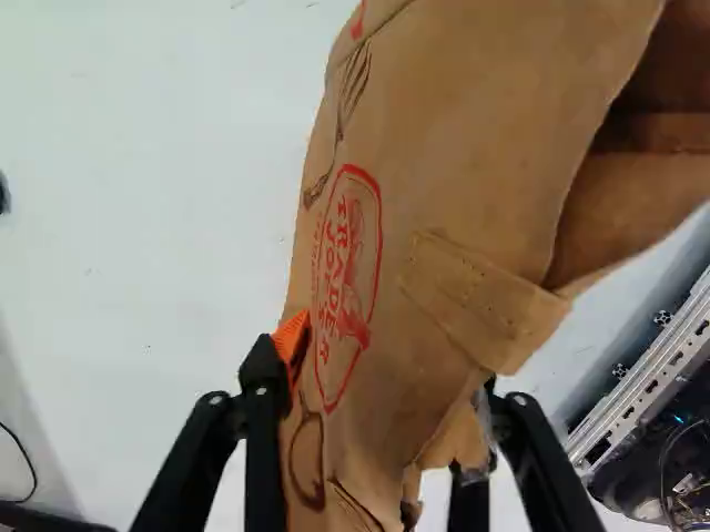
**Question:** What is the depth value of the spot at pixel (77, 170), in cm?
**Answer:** 34.4 centimeters

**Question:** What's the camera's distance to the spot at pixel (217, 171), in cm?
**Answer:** 34.4 centimeters

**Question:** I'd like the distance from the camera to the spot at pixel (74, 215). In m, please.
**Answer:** 0.365 meters

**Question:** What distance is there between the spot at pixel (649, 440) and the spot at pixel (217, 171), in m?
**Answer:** 0.703 meters

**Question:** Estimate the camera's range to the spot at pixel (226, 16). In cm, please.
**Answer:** 28.7 centimeters

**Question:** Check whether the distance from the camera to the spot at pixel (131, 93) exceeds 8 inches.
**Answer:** yes

